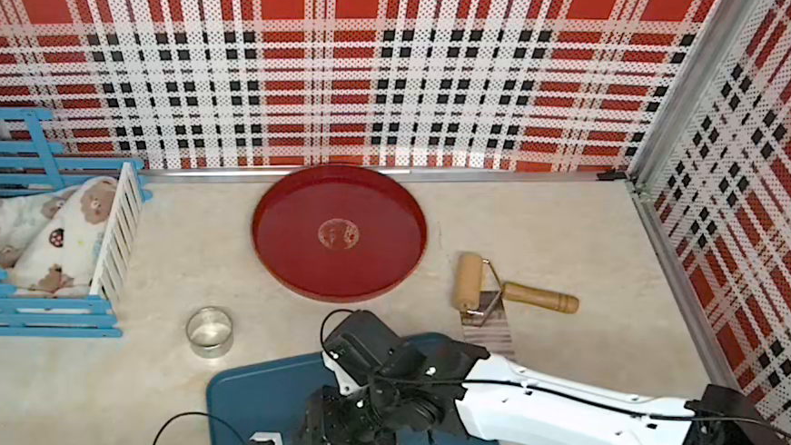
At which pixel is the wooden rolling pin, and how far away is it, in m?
(478, 288), 1.051 m
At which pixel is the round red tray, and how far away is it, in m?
(334, 234), 1.143 m
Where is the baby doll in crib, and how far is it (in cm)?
(48, 242), 105.7 cm
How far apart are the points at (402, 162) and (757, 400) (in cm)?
68.5
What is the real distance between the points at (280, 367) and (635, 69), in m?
0.769
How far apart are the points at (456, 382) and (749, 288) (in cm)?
66.4
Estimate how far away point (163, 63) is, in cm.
111.2
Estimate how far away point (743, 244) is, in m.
1.011
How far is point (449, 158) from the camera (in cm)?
128.6
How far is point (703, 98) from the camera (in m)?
1.095
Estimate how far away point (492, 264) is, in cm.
108.4
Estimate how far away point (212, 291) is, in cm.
107.9
